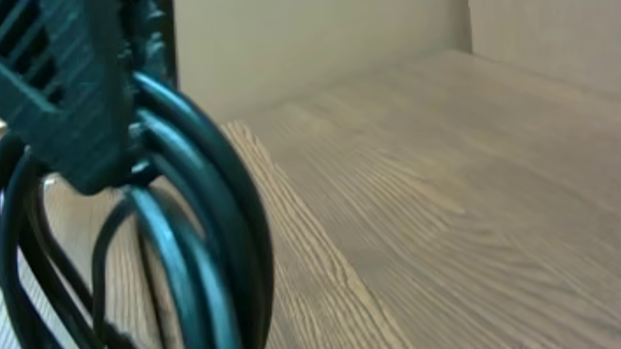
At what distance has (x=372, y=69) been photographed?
0.979 metres

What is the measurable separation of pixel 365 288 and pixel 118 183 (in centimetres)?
39.4

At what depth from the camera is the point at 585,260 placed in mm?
449

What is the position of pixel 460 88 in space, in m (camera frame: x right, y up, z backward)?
(0.204, 0.118, -0.830)

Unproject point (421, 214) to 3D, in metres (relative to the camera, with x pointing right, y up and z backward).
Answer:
(0.103, -0.039, -0.553)

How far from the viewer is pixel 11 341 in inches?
19.58

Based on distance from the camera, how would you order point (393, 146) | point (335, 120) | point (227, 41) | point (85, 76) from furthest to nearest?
point (227, 41)
point (335, 120)
point (393, 146)
point (85, 76)

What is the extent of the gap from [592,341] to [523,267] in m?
0.087

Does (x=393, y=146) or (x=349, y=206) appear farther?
(x=393, y=146)

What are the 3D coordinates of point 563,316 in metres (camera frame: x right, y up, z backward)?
(0.169, -0.096, -0.401)

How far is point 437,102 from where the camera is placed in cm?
80.0

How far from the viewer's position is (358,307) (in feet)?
1.469

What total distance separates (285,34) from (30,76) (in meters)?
0.838

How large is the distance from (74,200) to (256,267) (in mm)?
757

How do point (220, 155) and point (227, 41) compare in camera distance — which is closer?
point (220, 155)

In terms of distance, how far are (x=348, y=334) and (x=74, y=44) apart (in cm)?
36.8

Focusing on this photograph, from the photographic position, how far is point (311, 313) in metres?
0.453

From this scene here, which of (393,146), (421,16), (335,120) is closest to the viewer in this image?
(393,146)

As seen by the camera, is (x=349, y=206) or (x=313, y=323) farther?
(x=349, y=206)

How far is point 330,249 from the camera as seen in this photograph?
0.530 metres

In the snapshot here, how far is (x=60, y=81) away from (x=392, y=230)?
46.5cm

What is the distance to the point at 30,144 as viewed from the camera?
0.318ft

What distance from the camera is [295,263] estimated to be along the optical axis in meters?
0.520
